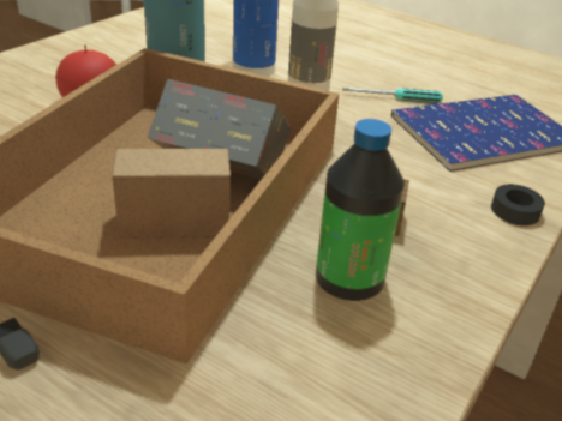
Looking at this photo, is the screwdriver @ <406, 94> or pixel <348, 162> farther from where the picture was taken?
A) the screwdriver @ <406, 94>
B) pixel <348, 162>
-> A
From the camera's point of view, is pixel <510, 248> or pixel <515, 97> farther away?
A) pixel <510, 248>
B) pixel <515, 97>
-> B
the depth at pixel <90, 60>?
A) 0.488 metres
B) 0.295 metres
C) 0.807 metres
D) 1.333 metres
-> C
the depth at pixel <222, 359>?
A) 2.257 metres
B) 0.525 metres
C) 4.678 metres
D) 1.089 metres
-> B
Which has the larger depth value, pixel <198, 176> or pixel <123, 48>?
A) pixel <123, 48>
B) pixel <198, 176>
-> A
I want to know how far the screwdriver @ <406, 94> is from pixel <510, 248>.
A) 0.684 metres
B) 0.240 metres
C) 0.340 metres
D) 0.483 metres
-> C
